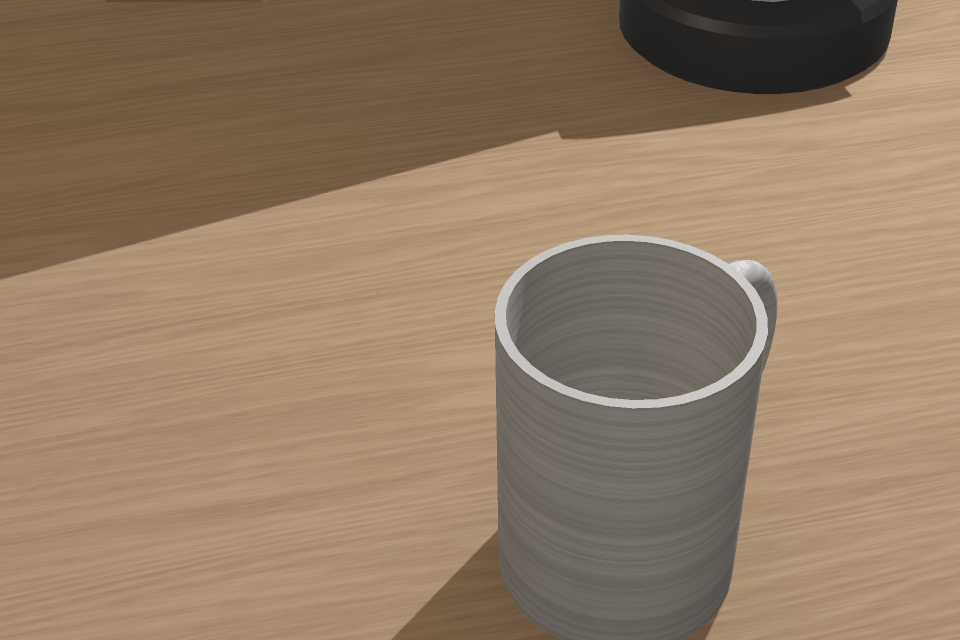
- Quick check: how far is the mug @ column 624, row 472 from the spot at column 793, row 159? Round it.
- ~11 in
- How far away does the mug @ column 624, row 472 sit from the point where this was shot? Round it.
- ~14 in
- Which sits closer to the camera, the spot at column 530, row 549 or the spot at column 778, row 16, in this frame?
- The spot at column 530, row 549
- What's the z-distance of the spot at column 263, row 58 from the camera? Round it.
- ~27 in
